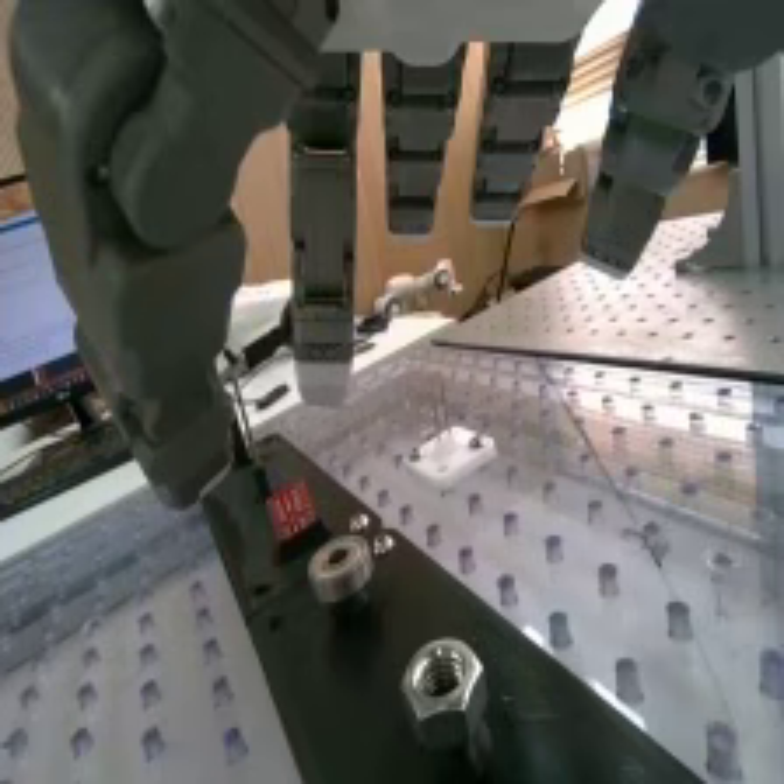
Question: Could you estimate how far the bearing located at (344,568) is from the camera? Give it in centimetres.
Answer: 16.6 centimetres.

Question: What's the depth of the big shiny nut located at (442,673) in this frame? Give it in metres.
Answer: 0.120 metres.

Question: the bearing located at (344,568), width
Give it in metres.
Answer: 0.023 metres.

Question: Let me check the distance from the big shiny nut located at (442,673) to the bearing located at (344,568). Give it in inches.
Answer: 2.2 inches.

